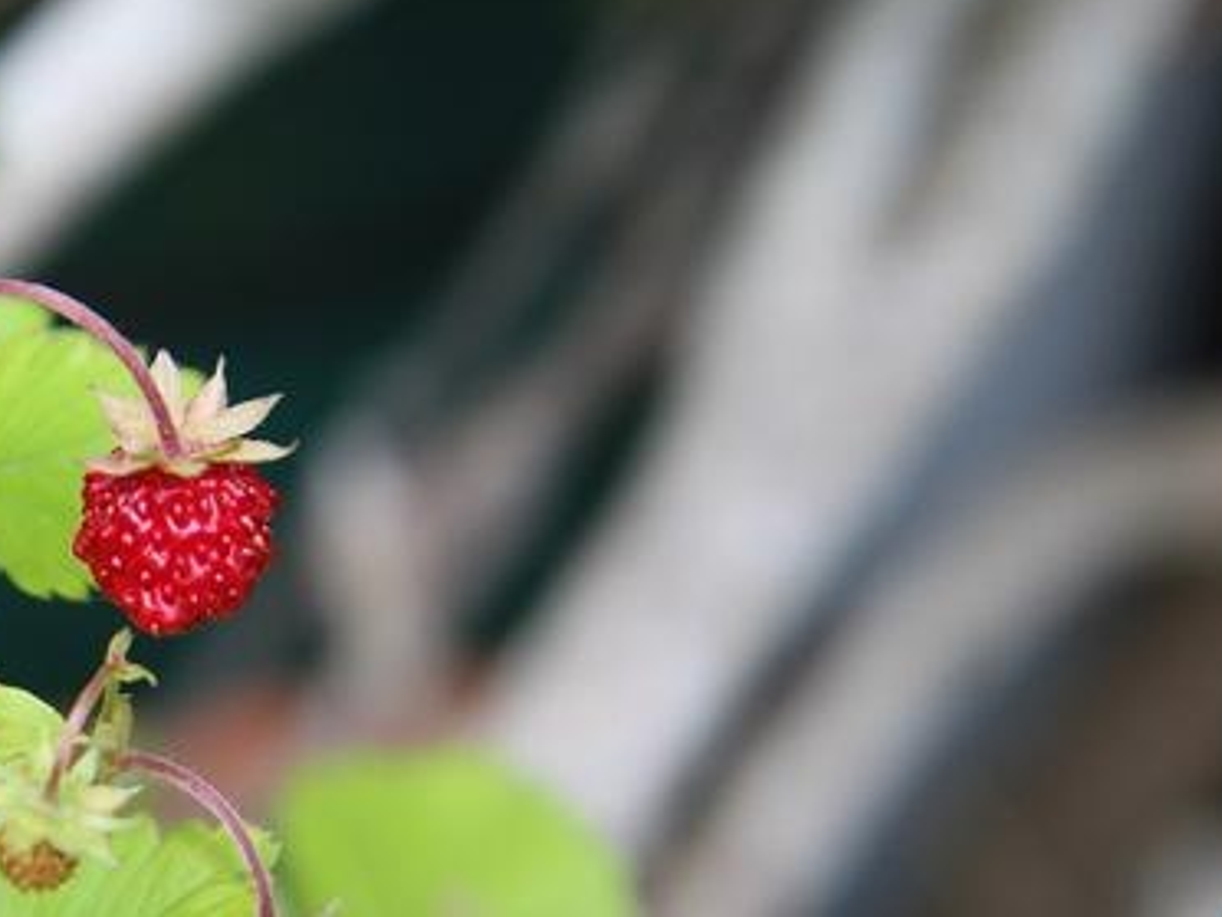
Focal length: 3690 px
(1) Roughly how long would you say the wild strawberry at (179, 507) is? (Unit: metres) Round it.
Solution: 0.02 metres
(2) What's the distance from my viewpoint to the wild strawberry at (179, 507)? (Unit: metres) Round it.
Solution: 0.24 metres
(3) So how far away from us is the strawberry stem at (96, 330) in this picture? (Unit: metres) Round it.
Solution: 0.22 metres
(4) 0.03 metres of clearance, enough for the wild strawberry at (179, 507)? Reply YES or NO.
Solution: YES
